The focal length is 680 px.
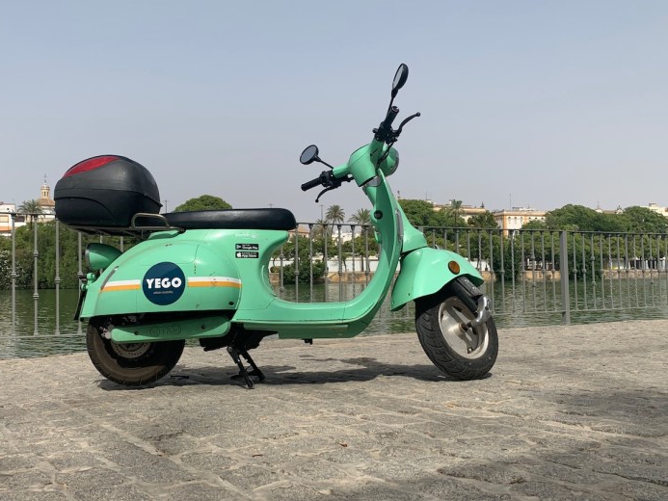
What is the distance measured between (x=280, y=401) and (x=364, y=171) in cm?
162

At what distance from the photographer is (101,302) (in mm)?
3922

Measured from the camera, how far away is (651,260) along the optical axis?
35.4 feet

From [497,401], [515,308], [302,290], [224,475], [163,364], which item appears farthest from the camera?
[515,308]

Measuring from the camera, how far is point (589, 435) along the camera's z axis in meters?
2.78

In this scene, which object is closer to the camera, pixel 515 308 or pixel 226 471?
pixel 226 471

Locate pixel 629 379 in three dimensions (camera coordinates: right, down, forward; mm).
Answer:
(1900, 827, 4420)

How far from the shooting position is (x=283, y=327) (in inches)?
164

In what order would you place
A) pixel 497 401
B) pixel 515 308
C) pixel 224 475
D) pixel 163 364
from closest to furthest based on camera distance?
pixel 224 475, pixel 497 401, pixel 163 364, pixel 515 308

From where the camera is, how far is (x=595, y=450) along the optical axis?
2.54 m

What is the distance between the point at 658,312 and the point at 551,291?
14.3 feet

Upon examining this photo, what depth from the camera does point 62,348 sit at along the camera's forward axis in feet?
27.7

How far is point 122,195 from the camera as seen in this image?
401 centimetres

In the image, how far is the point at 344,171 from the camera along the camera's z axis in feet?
15.2

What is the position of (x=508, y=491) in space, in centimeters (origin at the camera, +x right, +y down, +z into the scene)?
(52, 72, 204)

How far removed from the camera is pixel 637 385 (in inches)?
163

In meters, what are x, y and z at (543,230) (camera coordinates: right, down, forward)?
(2.83, -0.27, 9.29)

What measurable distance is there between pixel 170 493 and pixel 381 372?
2.90 meters

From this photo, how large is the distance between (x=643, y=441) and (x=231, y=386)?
2.45 m

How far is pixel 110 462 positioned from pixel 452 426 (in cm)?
143

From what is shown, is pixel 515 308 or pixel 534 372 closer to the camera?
pixel 534 372

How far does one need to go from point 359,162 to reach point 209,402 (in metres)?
1.83

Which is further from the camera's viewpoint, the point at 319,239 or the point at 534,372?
the point at 319,239
